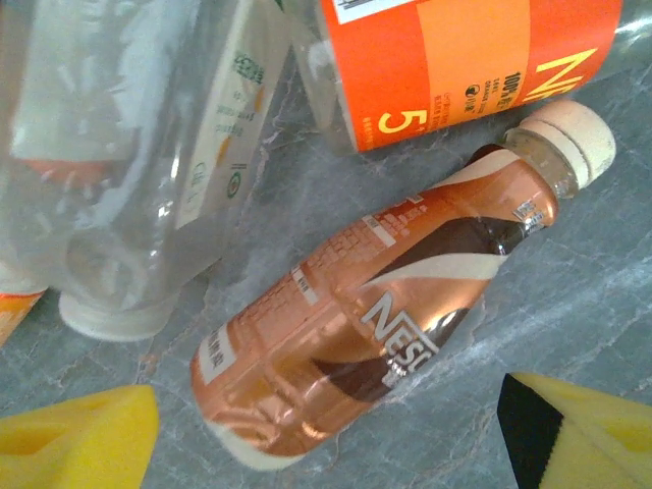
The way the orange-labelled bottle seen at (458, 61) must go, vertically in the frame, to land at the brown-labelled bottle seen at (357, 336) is down.
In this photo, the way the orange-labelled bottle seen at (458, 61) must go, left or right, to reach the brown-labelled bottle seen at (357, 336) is left.
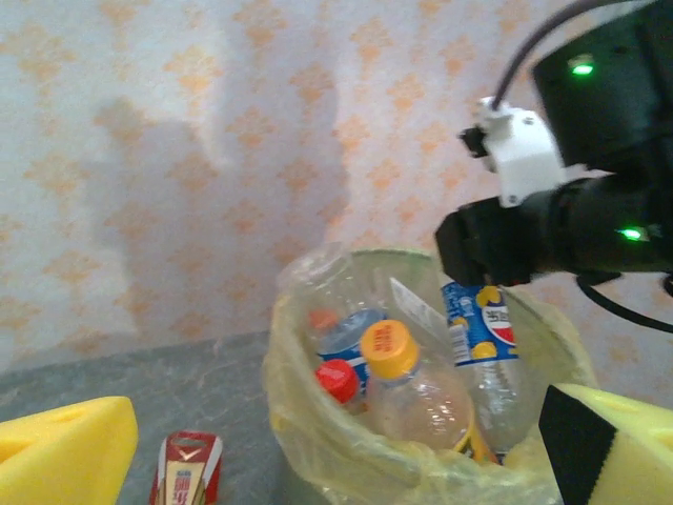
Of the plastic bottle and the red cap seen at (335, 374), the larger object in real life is the plastic bottle.
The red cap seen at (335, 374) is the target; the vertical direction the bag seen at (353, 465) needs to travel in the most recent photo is up.
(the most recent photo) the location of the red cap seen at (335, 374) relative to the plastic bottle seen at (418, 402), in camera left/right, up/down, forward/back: 5.1 centimetres to the left, 0.7 centimetres up and 3.6 centimetres forward
